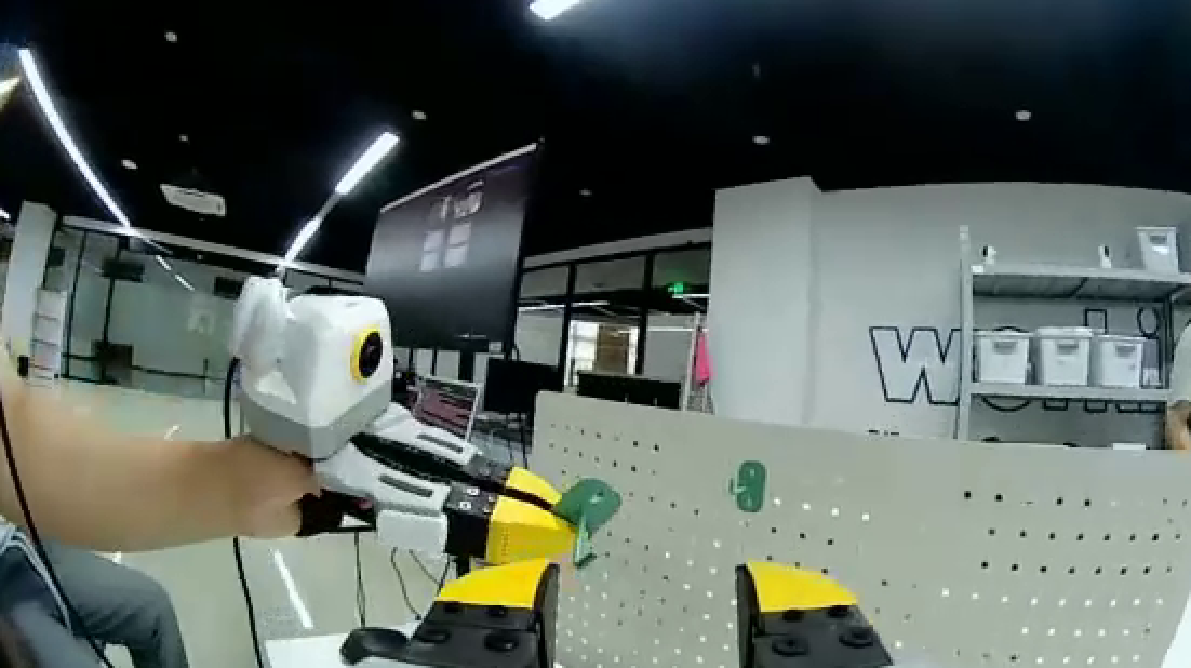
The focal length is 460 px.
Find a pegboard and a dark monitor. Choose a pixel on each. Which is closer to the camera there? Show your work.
Pegboard: at (975, 519), depth ~ 24.5 cm
Dark monitor: at (515, 381), depth ~ 303.4 cm
Depths: 24.5 < 303.4
Closer to the camera: pegboard
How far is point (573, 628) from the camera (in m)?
0.477
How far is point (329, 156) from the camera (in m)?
2.840
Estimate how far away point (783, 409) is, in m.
2.672
